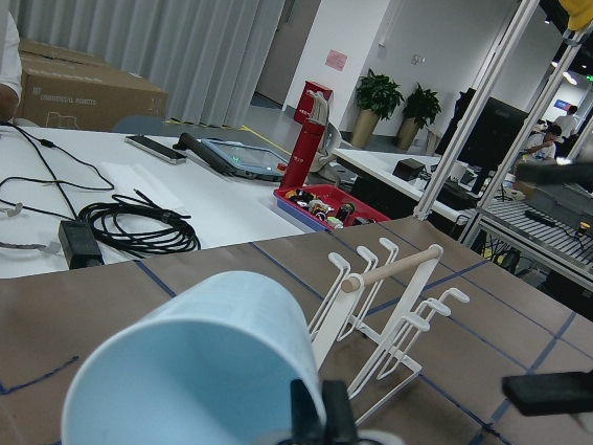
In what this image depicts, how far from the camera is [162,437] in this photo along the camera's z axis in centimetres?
17.1

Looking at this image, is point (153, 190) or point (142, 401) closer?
point (142, 401)

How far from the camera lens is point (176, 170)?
1.284 meters

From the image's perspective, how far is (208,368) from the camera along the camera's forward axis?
205 millimetres

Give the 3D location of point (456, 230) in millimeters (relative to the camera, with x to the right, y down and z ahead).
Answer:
(620, 33, 1893)

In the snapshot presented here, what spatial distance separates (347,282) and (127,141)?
1.041 metres

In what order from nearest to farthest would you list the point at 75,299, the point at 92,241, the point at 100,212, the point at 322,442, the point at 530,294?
the point at 322,442 → the point at 75,299 → the point at 92,241 → the point at 100,212 → the point at 530,294

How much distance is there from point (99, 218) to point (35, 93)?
2066mm

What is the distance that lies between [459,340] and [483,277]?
381 mm

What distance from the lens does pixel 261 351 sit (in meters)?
0.208

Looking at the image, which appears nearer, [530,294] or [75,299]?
[75,299]

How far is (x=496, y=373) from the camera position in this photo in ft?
2.557

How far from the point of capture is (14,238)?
757 mm

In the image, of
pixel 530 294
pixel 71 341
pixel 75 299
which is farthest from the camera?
pixel 530 294

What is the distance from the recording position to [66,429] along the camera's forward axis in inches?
5.47

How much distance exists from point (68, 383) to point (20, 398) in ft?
0.146

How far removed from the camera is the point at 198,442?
17.8 centimetres

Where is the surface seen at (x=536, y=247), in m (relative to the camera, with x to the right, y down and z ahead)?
(0.814, 0.086, 1.662)

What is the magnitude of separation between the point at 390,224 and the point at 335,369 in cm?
70.1

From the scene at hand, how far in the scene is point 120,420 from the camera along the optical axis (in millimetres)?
159

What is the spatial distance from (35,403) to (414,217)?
1.154m

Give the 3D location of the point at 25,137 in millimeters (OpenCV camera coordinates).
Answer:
(-627, -196, 1116)

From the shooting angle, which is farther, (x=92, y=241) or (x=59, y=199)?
(x=59, y=199)
